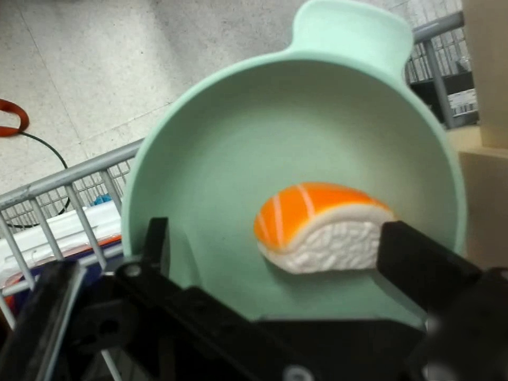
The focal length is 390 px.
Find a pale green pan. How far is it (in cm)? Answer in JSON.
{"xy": [309, 114], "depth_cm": 15.5}
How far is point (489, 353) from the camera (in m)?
0.076
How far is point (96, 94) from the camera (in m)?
0.876
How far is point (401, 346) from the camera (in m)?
0.087
